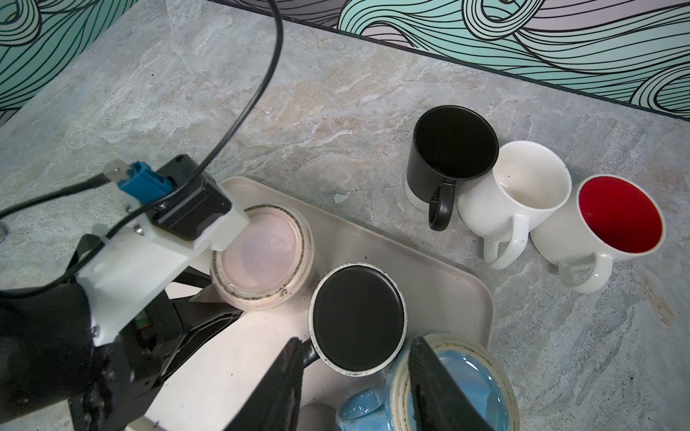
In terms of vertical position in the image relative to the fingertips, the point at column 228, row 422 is further down.
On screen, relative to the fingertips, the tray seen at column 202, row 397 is lower.
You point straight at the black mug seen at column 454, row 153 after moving 0.129 metres to the right and 0.012 metres up.
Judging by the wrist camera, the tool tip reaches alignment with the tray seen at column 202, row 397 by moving down.
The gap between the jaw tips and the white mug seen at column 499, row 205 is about 0.242 metres.
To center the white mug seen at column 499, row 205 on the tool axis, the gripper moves 0.160 metres to the right and 0.024 metres down.
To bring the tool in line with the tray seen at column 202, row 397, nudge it left.
